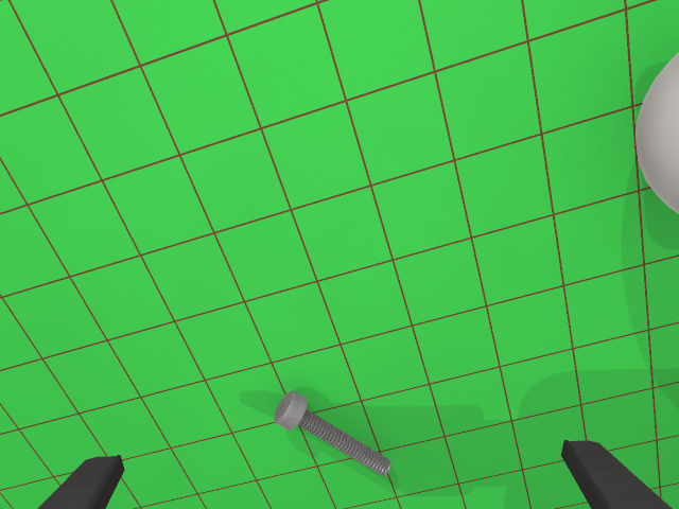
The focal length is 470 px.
<question>How far away does the bolt at [330, 433] sit from the point where this was shot, in millimeters?</question>
<answer>128</answer>
<question>What's the z-distance of the spot at pixel [209, 496] from the camera, in millimeters?</question>
<answer>147</answer>
<question>Let me know whether the spot at pixel [119, 22] is farther from the camera than 200 mm.</question>
<answer>No.</answer>
<question>Would the spot at pixel [434, 467] be farther from the viewpoint than the spot at pixel [477, 206]?</question>
<answer>Yes.</answer>
<question>Which one is farther, camera-wise: the spot at pixel [278, 373] or the spot at pixel [348, 85]?</question>
<answer>spot at pixel [278, 373]</answer>
<question>how far away is the spot at pixel [614, 257] from the camera in this shot
[millimeters]</question>
<answer>115</answer>
